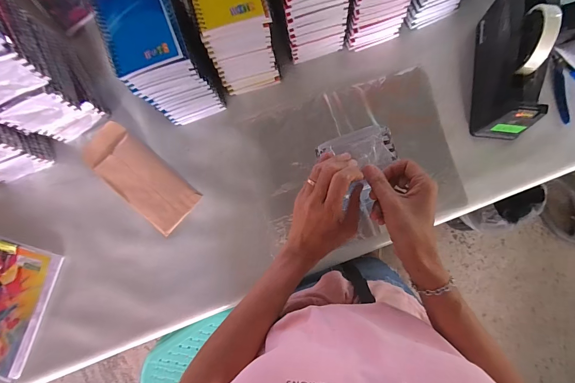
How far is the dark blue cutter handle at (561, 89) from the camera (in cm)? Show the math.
Endpoints: (556, 54), (563, 124)
True size ≈ 11.9 cm
Apparent size = √((563 − 556)² + (124 − 54)²) = 70 px
Focal length ≈ 300 px
Depth = focal length × true size ÷ apparent size = 300 × 11.9 ÷ 70 = 51.0 cm
